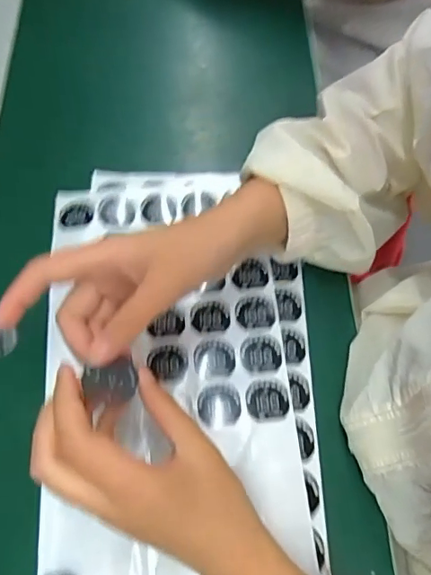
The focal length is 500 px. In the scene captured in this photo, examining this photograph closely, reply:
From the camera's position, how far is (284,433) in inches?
13.52

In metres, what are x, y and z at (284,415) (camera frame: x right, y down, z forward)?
(0.047, 0.088, 0.348)

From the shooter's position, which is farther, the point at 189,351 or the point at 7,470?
the point at 7,470

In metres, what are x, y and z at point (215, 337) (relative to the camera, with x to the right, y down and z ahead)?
(0.000, 0.037, 0.370)

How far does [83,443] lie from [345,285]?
0.727ft

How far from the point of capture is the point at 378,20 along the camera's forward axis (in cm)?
58.9

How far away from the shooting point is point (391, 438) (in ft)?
0.98

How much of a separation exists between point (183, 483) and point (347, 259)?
192 mm

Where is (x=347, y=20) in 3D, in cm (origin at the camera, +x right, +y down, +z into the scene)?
(15.7, -32.0, 60.4)

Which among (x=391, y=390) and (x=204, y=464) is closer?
(x=204, y=464)

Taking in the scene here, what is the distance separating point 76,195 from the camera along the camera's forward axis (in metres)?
0.42

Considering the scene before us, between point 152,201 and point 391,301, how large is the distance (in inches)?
7.97

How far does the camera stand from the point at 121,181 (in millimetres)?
423

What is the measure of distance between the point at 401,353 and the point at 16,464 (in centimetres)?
33.2

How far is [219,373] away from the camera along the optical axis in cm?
36.0

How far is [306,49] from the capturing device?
64.1cm

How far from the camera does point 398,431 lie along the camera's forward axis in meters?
0.29

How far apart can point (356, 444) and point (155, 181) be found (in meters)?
0.26

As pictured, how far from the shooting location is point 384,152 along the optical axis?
0.36 metres

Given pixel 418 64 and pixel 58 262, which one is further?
pixel 418 64

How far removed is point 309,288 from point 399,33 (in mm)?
396

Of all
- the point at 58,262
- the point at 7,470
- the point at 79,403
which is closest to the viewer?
the point at 79,403

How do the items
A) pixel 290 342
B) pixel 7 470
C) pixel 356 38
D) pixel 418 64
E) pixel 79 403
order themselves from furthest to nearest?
1. pixel 356 38
2. pixel 7 470
3. pixel 290 342
4. pixel 418 64
5. pixel 79 403
